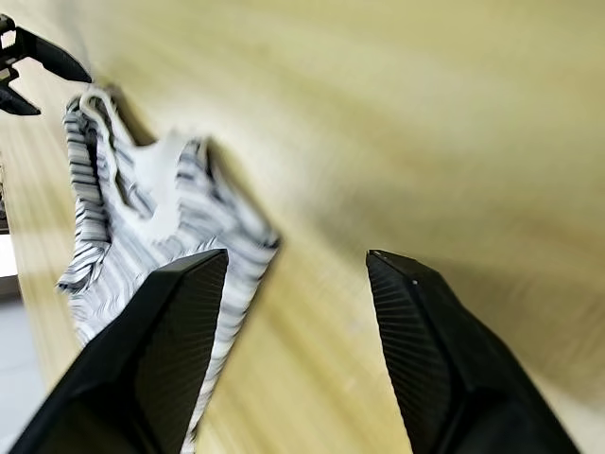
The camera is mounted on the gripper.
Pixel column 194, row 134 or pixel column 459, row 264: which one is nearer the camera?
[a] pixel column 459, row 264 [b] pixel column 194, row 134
[a] pixel column 459, row 264
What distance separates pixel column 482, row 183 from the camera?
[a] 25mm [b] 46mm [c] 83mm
[c] 83mm
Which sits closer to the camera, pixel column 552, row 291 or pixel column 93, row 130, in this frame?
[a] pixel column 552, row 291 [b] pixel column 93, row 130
[a] pixel column 552, row 291
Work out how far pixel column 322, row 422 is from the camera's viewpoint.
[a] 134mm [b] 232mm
[a] 134mm
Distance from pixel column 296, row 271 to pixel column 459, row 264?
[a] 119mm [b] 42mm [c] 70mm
[c] 70mm
